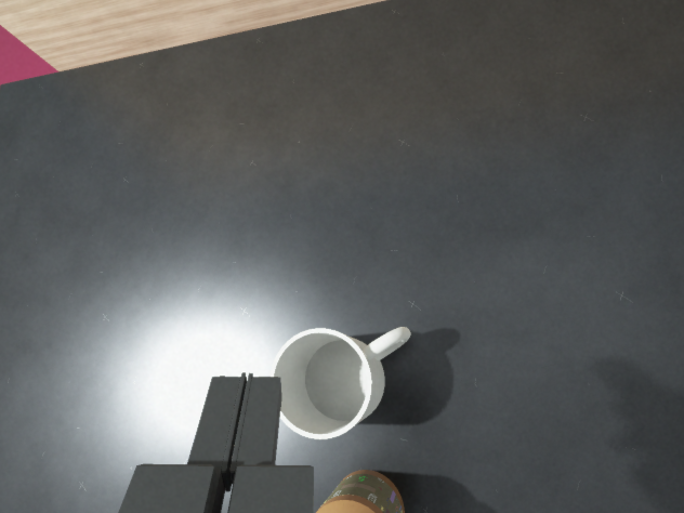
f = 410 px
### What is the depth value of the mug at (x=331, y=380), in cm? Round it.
The mug at (x=331, y=380) sits about 37 cm away.

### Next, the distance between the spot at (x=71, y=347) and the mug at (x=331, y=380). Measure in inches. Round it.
Around 12 in.

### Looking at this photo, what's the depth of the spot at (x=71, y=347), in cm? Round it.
About 44 cm.

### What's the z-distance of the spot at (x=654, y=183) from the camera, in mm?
About 360 mm.

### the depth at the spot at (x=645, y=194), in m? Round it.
I'd say 0.36 m.

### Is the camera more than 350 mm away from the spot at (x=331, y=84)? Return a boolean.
true

